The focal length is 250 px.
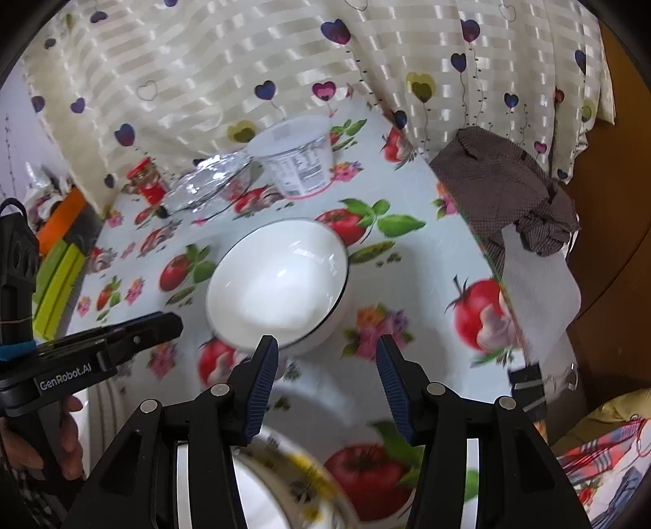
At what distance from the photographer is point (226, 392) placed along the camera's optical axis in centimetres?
7.2

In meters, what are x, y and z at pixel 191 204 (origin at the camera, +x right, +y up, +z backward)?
(-0.197, 0.107, -0.323)

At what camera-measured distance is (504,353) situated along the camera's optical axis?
0.154 metres

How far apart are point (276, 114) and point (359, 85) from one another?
7.57 inches

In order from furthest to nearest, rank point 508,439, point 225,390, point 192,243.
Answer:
1. point 192,243
2. point 225,390
3. point 508,439

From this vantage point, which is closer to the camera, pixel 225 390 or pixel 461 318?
pixel 225 390

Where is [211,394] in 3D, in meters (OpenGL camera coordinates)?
(-0.037, -0.039, -0.070)

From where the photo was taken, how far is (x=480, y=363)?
0.518 feet

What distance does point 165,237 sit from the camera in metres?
0.396

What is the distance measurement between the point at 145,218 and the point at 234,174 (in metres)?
0.354

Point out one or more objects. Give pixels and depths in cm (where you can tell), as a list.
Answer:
- flower-patterned plate (293, 468)
- brown cloth (500, 183): 40.3 cm

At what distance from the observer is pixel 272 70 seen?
1.210 feet

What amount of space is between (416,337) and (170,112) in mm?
619

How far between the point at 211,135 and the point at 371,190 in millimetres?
425

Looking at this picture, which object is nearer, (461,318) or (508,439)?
(508,439)

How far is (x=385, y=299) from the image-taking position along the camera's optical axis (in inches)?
8.43

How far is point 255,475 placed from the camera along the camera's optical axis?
3.98 inches

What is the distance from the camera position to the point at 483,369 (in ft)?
0.507
